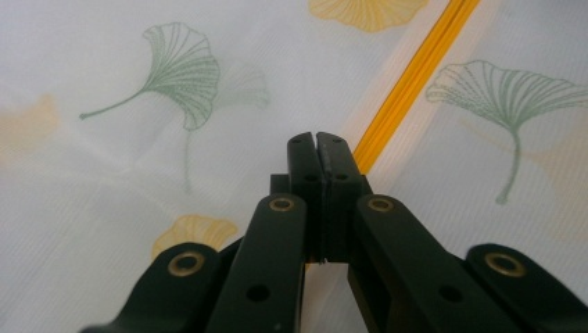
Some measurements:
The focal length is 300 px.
Between the spot at pixel [176, 185] and the spot at pixel [72, 67], which is at greater depth? Tell me briefly.
The spot at pixel [72, 67] is farther.

what's the real distance the spot at pixel [264, 58] to the spot at pixel [298, 68]
Tell me briefly.
Roughly 1.6 cm.

Distance of the spot at pixel [383, 18] from the lens? Tell me briefly.
Its depth is about 13.5 cm.

In this picture, how far from the camera is the spot at pixel [287, 121]? Tell me briefly.
12.4 cm.

How much distance separates the camera from the spot at pixel [298, 68]? Tell me briefly.
Close to 13.1 cm.

distance camera the spot at pixel [264, 58]
Tell me briefly.
Depth: 13.3 cm.

Depth estimate for the spot at pixel [330, 85], please. Tell me briefly.
The camera is 12.7 cm from the spot at pixel [330, 85].

